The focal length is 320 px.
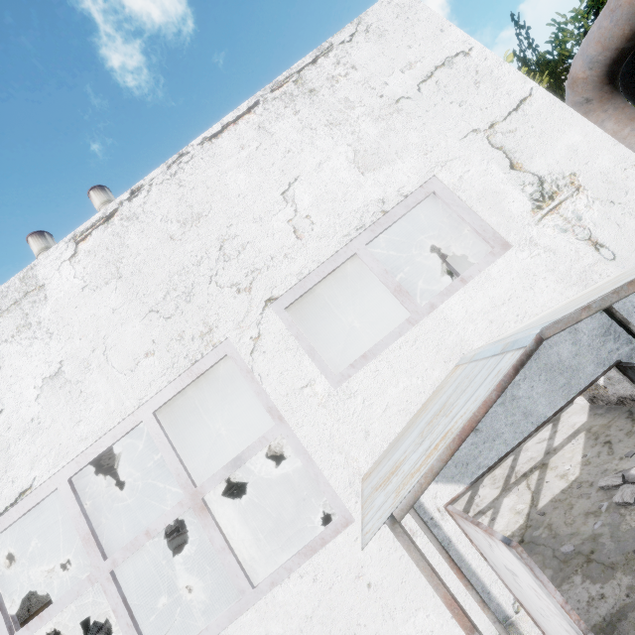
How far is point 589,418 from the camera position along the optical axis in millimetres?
7168

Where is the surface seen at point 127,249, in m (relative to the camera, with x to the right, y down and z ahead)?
(-2.66, -0.95, 4.45)

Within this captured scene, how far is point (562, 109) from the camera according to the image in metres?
4.05

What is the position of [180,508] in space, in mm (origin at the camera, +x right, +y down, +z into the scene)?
(-1562, 2171, 3609)

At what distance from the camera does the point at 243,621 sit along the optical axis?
3.24 m

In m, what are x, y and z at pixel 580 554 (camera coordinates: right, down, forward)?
(3.69, 3.32, 4.45)

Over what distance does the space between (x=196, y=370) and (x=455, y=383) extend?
2.96 meters

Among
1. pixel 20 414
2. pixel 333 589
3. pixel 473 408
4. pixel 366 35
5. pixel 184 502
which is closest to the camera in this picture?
pixel 473 408

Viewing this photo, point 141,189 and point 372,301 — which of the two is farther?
point 372,301

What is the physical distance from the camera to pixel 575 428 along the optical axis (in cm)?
721

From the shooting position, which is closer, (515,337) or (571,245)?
(515,337)

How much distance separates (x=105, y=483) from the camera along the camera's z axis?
481 inches

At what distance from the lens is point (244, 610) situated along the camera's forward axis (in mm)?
3295

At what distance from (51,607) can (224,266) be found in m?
4.35

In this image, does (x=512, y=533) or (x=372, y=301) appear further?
(x=372, y=301)

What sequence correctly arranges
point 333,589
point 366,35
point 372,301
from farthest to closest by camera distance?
point 372,301 → point 366,35 → point 333,589

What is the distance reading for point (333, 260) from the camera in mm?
4039

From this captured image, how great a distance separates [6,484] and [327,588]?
406 centimetres

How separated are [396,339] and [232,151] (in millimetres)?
3533

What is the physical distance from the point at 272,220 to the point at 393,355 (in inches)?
92.7

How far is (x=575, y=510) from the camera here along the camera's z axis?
17.0 feet

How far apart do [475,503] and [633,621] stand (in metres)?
4.22

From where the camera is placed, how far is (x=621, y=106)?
4379 mm
